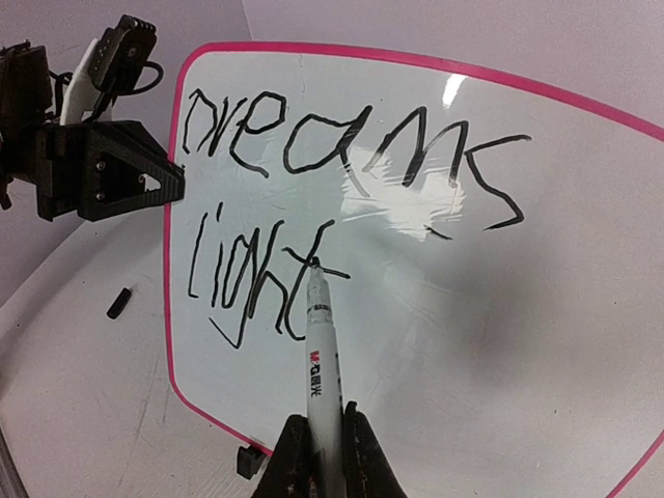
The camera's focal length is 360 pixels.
(1) The spot at pixel (x=256, y=73) — depth?
(a) 7.4 cm
(b) 11.3 cm
(c) 17.2 cm
Solution: c
(2) The marker @ (x=323, y=354) — depth?
(a) 3.0 cm
(b) 5.4 cm
(c) 9.9 cm
(d) 18.0 cm
Solution: c
(3) The spot at pixel (x=115, y=131) — depth?
(a) 19.9 cm
(b) 10.4 cm
(c) 5.4 cm
Solution: a
(4) The spot at pixel (x=310, y=16) — depth?
(a) 24.1 cm
(b) 51.9 cm
Solution: b
(5) The spot at pixel (x=28, y=371) — depth?
(a) 173.8 cm
(b) 58.6 cm
(c) 100.9 cm
(d) 34.0 cm
Solution: d
(6) The spot at pixel (x=55, y=449) — depth?
(a) 27.6 cm
(b) 15.4 cm
Solution: a
(7) Which one's nearer, the spot at pixel (x=458, y=232) or the spot at pixel (x=343, y=346)?
(a) the spot at pixel (x=343, y=346)
(b) the spot at pixel (x=458, y=232)
Solution: b
(8) Compute the norm of the vector from the marker @ (x=323, y=354) to the spot at pixel (x=343, y=346).
(a) 18.5 cm
(b) 4.9 cm
(c) 9.5 cm
(d) 2.5 cm
Solution: c
